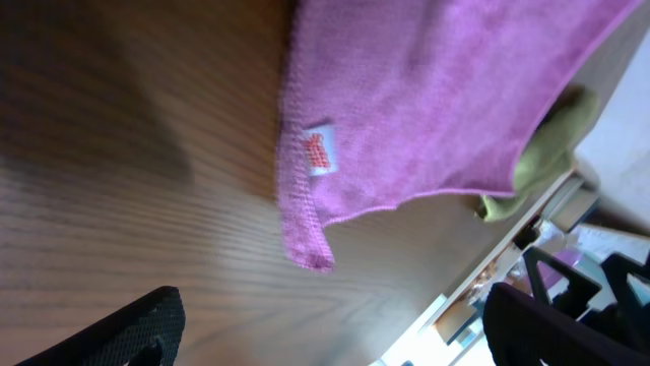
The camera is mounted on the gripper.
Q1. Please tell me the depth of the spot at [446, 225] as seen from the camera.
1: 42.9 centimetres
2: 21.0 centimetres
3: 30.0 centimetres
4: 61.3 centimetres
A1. 1: 42.9 centimetres

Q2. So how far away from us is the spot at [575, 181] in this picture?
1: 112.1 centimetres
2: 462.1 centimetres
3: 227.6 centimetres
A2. 1: 112.1 centimetres

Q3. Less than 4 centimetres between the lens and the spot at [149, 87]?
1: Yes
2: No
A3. 2: No

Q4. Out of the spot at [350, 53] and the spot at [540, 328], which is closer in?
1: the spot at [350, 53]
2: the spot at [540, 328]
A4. 2: the spot at [540, 328]

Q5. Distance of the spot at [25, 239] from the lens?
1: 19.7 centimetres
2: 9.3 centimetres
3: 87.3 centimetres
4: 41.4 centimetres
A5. 2: 9.3 centimetres

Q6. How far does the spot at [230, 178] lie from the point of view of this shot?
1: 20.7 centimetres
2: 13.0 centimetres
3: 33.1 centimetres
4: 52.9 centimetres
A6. 2: 13.0 centimetres

